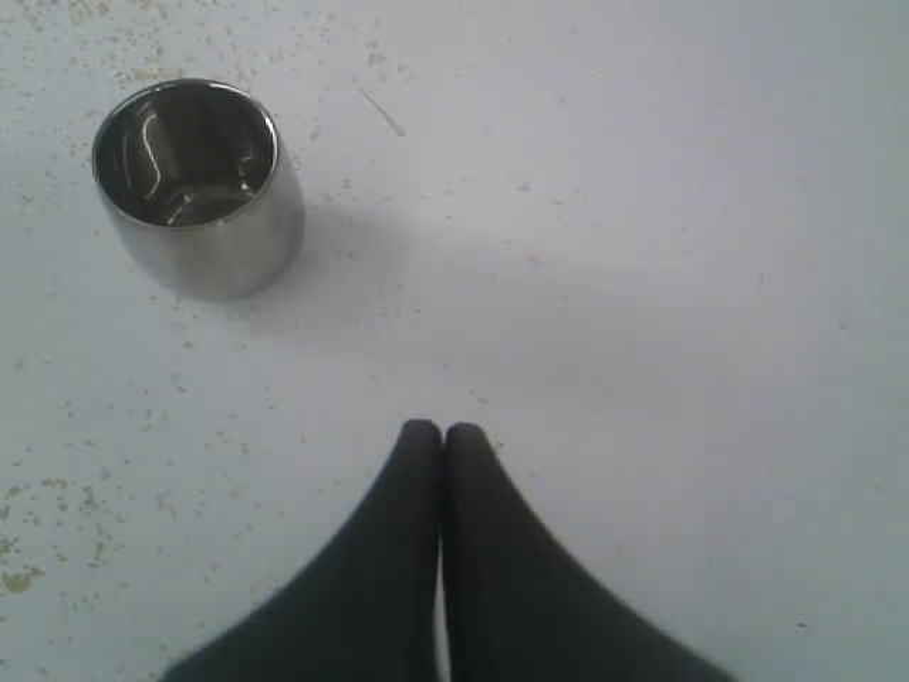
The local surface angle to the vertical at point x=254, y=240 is 1 deg.
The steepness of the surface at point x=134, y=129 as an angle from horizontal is 75 deg.
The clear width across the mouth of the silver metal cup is 2.7 inches.
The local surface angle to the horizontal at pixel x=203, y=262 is 90 deg.
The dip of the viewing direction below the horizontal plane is 67 deg.
